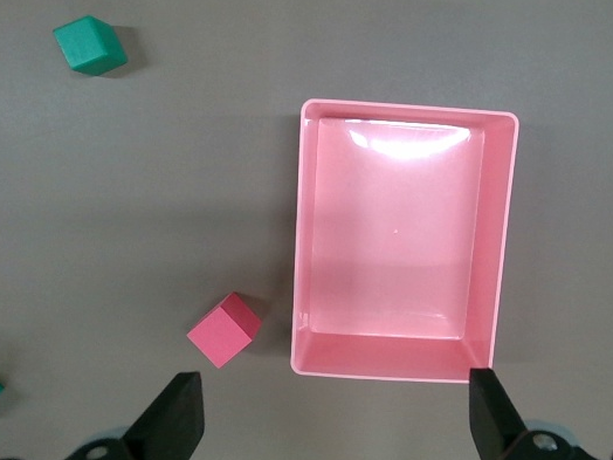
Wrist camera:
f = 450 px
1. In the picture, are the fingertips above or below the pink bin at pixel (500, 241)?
below
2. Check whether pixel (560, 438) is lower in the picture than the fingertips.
yes
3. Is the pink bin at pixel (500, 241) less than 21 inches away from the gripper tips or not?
yes
